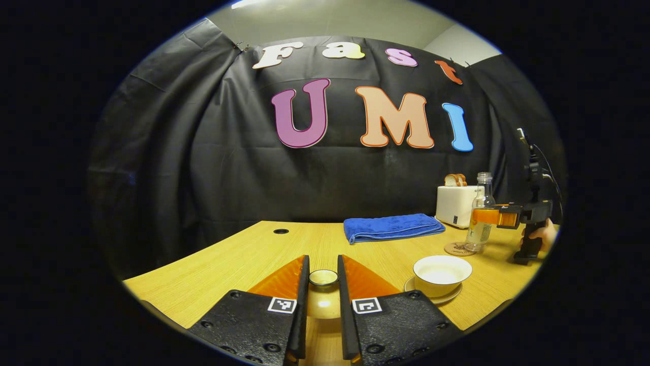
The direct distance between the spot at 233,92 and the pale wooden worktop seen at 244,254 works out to 30.7 in.
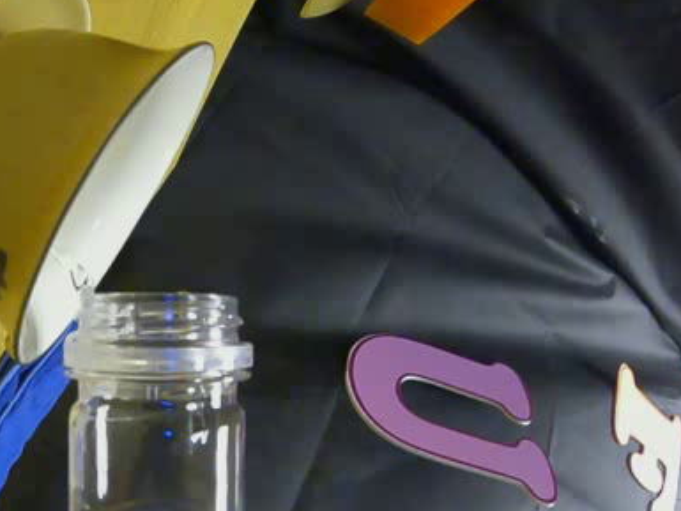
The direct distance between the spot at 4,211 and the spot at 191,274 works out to 27.0 in.
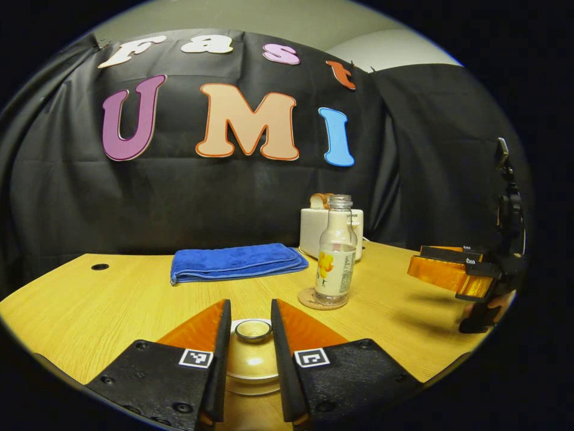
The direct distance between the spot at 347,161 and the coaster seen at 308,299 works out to 24.9 in.
